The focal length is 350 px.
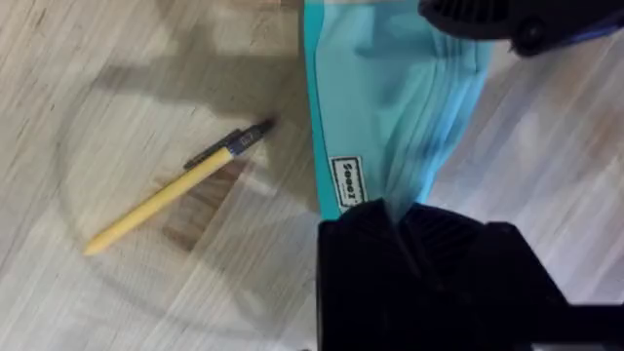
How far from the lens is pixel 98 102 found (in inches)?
8.71

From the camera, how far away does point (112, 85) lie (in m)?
0.22

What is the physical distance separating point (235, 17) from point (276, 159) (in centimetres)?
9.5

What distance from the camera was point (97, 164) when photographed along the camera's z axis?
227mm

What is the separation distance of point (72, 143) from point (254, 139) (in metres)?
0.11

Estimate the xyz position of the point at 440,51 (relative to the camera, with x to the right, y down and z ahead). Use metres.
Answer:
(0.057, -0.056, 0.155)

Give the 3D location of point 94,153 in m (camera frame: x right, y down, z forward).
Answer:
(-0.136, -0.016, 0.225)

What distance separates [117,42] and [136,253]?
135mm

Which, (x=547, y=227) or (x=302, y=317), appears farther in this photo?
(x=547, y=227)

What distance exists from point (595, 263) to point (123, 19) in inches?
16.43

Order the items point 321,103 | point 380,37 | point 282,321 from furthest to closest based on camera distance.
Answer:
point 282,321 > point 321,103 > point 380,37

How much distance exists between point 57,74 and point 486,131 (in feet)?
0.97

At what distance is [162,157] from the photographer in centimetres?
23.3

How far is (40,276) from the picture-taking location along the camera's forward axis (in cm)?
23.1

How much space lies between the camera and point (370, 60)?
200 mm

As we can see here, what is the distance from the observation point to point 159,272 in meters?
0.24

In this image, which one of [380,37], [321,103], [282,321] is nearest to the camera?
[380,37]

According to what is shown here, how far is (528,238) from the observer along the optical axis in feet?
0.97

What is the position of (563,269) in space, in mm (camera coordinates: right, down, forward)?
(221, 79, 309)

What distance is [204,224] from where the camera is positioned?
0.803 ft

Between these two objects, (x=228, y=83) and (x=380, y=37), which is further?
(x=228, y=83)

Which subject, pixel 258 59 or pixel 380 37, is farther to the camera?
pixel 258 59

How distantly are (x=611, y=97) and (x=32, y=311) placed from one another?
0.46 meters
